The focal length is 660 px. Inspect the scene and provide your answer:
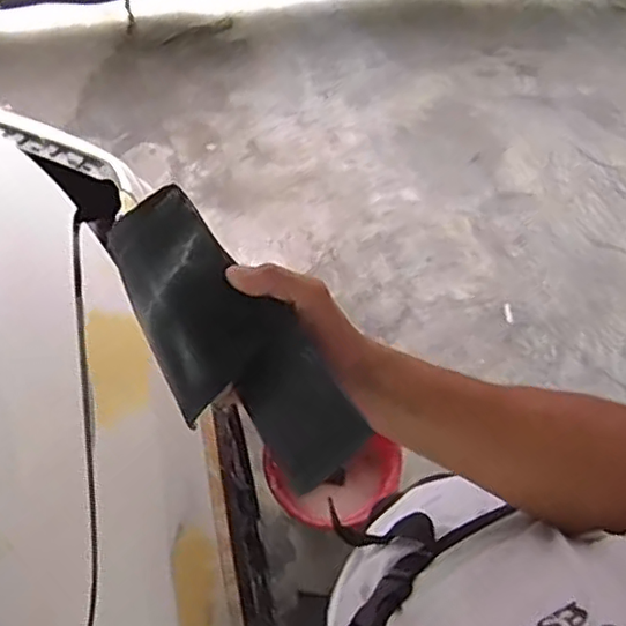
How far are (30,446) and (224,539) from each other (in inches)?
10.67

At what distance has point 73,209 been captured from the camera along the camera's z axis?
0.823 m

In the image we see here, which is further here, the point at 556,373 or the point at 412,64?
the point at 412,64

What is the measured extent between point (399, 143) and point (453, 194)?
22.0 cm

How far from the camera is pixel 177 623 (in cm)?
62.2

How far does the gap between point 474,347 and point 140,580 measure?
3.882 ft

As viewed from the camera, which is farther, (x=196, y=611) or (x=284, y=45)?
(x=284, y=45)

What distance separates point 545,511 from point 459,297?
1.258 metres

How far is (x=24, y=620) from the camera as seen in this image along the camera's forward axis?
0.518m

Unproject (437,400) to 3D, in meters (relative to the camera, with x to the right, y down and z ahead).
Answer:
(0.085, 0.060, 0.453)

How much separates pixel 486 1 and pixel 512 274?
906 millimetres

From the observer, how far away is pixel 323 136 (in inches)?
72.86

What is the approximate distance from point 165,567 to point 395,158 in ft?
4.911

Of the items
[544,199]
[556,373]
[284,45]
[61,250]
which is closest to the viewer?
[61,250]

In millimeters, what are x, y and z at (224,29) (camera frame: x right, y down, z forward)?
(-270, -866, 2023)

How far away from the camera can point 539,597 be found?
370 mm

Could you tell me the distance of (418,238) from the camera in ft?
5.706

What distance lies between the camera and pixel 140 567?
0.620 meters

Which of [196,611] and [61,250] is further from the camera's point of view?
[61,250]

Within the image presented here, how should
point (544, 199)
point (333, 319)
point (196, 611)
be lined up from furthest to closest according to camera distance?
point (544, 199), point (196, 611), point (333, 319)

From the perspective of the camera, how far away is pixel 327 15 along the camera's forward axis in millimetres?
2056

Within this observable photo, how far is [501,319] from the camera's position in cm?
165.8

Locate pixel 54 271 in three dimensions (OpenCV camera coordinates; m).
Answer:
(-0.303, -0.048, 0.776)
